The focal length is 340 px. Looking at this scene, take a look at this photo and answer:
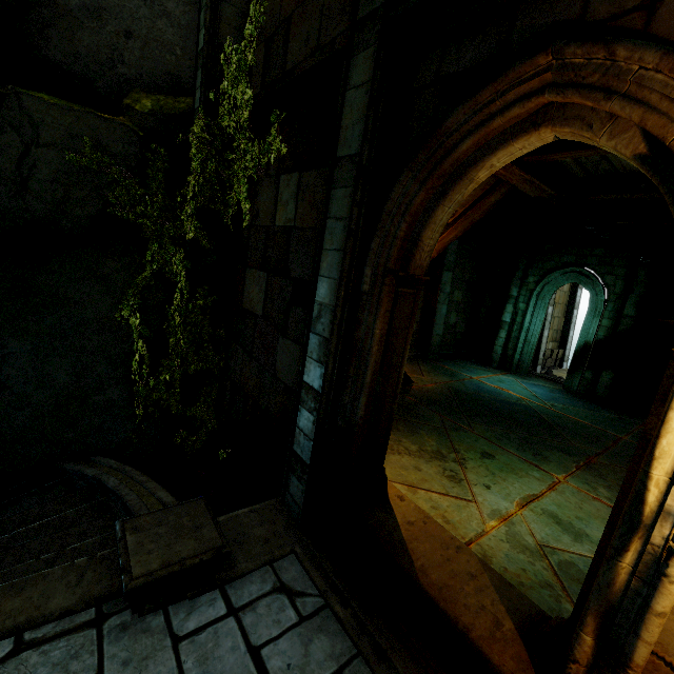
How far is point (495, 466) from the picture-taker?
6203mm

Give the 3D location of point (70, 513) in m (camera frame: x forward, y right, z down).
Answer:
(4.72, -3.74, 2.47)

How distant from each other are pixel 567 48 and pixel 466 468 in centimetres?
572

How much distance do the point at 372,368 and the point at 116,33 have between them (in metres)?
9.58

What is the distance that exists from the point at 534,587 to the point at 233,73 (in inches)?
330

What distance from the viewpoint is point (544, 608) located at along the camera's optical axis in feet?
11.6

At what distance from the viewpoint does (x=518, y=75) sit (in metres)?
2.32

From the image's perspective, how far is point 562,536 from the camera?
4.64 metres

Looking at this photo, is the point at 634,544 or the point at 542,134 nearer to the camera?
the point at 634,544

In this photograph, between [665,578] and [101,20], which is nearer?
[665,578]

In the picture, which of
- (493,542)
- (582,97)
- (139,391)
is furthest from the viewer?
(139,391)

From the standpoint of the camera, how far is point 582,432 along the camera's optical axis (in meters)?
8.53

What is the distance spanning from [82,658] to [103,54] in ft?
34.6

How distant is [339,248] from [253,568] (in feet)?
11.8

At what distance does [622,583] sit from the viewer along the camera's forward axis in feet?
6.36

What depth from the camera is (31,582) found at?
10.3ft

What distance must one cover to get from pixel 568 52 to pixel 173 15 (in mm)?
9281

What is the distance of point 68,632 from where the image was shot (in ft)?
9.31

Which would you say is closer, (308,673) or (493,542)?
(308,673)

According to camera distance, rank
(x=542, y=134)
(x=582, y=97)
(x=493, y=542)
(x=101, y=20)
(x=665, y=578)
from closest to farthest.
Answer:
1. (x=665, y=578)
2. (x=582, y=97)
3. (x=542, y=134)
4. (x=493, y=542)
5. (x=101, y=20)

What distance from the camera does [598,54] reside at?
196cm

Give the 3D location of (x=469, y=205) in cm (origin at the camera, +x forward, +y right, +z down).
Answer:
(520, 204, -202)

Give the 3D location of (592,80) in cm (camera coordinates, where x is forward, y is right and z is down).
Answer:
(204, 155, -156)
